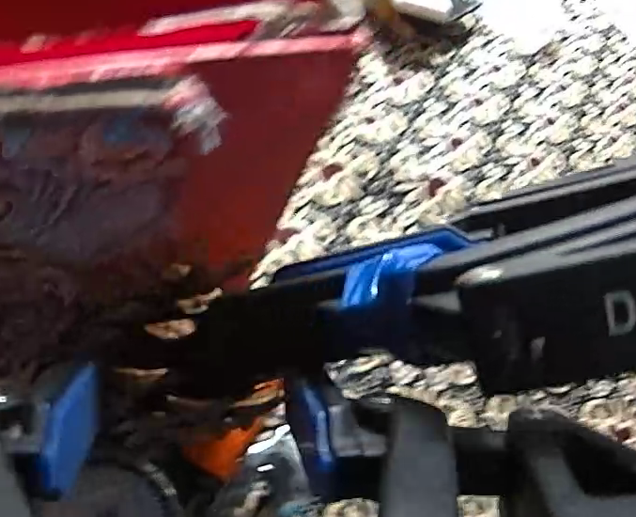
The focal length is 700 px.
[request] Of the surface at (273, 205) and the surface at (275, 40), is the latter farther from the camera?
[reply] No
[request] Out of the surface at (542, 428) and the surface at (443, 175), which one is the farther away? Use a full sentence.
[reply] Of the surface at (542, 428) and the surface at (443, 175), the one with the larger depth is the surface at (443, 175).
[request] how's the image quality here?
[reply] It's soft and a bit blurry, with the top right blown out by bright light.
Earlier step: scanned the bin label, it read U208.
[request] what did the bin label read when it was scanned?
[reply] U208
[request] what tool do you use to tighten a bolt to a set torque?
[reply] a torque wrench
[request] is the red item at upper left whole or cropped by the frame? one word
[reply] Cropped
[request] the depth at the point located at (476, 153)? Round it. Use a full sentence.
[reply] Relative to the camera, the point located at (476, 153) sits at a depth of 0.38 m.
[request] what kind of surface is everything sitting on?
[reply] speckled, carpet-like woven surface
